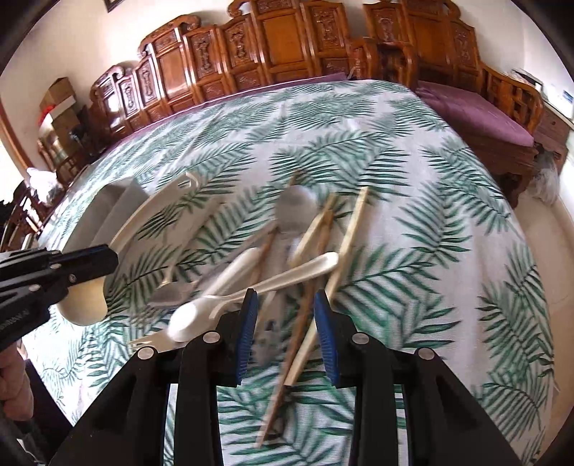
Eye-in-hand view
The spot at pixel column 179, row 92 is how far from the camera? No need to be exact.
The spot at pixel column 179, row 92 sits 104 centimeters from the camera.
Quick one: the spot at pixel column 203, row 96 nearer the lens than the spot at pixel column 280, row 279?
No.
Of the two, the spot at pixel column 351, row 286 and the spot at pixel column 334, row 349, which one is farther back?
Of the spot at pixel column 351, row 286 and the spot at pixel column 334, row 349, the one sitting further away is the spot at pixel column 351, row 286.
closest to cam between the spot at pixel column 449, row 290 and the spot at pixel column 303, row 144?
Weighing the spot at pixel column 449, row 290 against the spot at pixel column 303, row 144 for camera distance, the nearer is the spot at pixel column 449, row 290.
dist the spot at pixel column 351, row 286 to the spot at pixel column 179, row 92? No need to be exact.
The spot at pixel column 179, row 92 lies at a distance from the spot at pixel column 351, row 286 of about 150 centimeters.
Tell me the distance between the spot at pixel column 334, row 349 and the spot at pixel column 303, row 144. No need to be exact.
The spot at pixel column 303, row 144 lies at a distance from the spot at pixel column 334, row 349 of about 28 centimeters.
